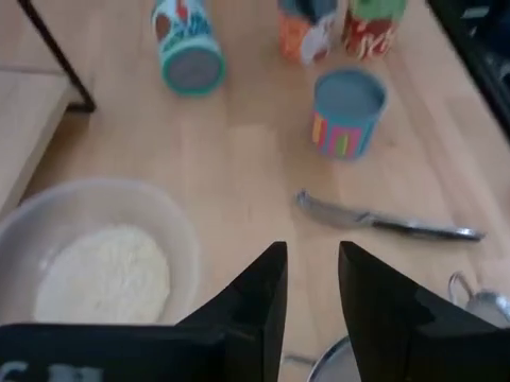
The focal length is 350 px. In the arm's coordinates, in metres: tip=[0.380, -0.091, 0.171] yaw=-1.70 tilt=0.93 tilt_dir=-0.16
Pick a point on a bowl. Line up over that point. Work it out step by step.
Bowl: at (83, 206)
Spot straight below the gripper: (286, 348)
Gap right in the image ≈ -0.160 m
Gap up in the image ≈ 0.097 m
Image right, in the arm's axes = (cos(yaw), sin(yaw)) = (cos(-1.70), sin(-1.70)) = (-0.129, -0.992)
Image up, in the arm's axes = (-sin(yaw), cos(yaw)) = (0.992, -0.129)
Move = gap right · image right + gap up · image up = -0.160 · (-0.129, -0.992) + 0.097 · (0.992, -0.129) = (0.117, 0.146) m
Goal = tip + move = (0.380, -0.091) + (0.117, 0.146) = (0.497, 0.055) m
Distance to move = √(0.117² + 0.146²) = 0.187 m
Already lined up (within 0.02 m)? 0.187 ≥ 0.02, so no
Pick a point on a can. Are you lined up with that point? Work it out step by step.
Can: at (189, 53)
Spot straight below the gripper: (286, 348)
Gap right in the image ≈ -0.090 m
Gap up in the image ≈ 0.245 m
Image right, in the arm's axes = (cos(yaw), sin(yaw)) = (cos(-1.70), sin(-1.70)) = (-0.129, -0.992)
Image up, in the arm's axes = (-sin(yaw), cos(yaw)) = (0.992, -0.129)
Move = gap right · image right + gap up · image up = -0.090 · (-0.129, -0.992) + 0.245 · (0.992, -0.129) = (0.255, 0.058) m
Goal = tip + move = (0.380, -0.091) + (0.255, 0.058) = (0.635, -0.033) m
Distance to move = √(0.255² + 0.058²) = 0.262 m
Lined up (within 0.02 m)? 0.262 ≥ 0.02, so no
